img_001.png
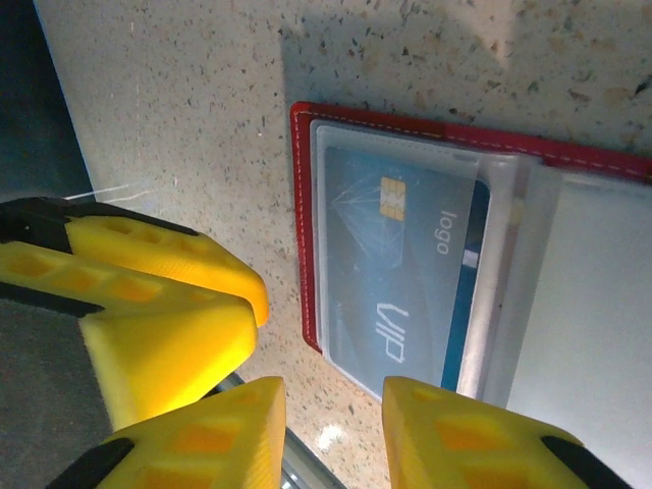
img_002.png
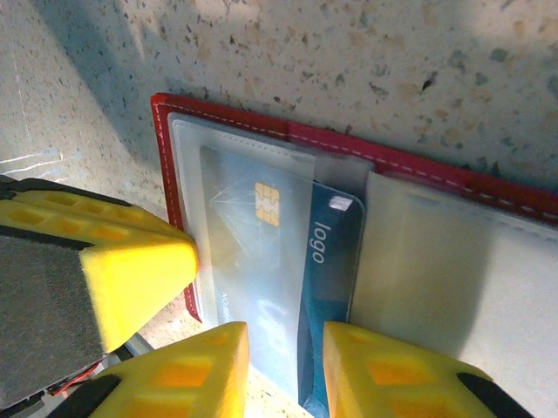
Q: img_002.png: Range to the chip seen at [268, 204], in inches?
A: 3.6 inches
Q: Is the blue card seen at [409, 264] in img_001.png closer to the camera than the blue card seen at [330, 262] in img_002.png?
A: No
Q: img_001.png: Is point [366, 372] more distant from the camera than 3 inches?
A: Yes
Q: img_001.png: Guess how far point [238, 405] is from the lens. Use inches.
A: 3.0 inches
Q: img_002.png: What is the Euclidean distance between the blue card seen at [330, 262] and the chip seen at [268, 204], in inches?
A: 0.9 inches
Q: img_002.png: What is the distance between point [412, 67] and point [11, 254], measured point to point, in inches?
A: 4.2 inches
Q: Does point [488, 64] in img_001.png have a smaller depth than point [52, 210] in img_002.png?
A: Yes
